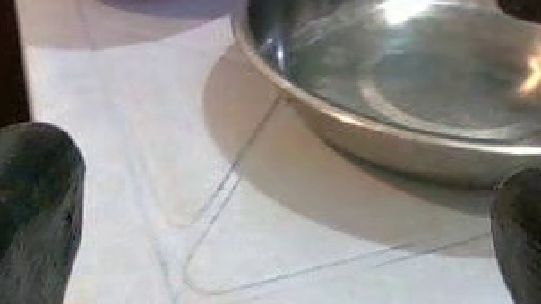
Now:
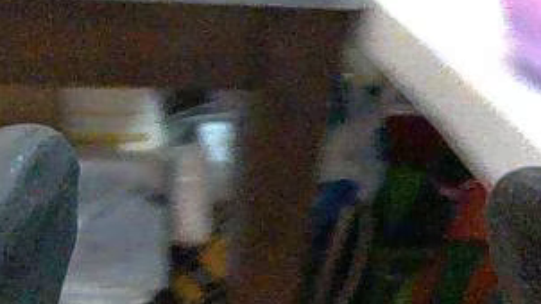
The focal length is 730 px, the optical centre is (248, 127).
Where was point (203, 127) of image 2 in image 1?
hidden
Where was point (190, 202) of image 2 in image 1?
hidden
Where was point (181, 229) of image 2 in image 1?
hidden
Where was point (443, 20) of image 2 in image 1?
out of view
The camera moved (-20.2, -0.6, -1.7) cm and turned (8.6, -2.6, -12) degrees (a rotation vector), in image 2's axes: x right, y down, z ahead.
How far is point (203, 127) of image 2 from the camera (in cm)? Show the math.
Same point in image 1: hidden, so can't triangulate
Depth ≈ 116.5 cm
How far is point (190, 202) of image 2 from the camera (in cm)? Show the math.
Same point in image 1: hidden, so can't triangulate
Depth ≈ 105.0 cm
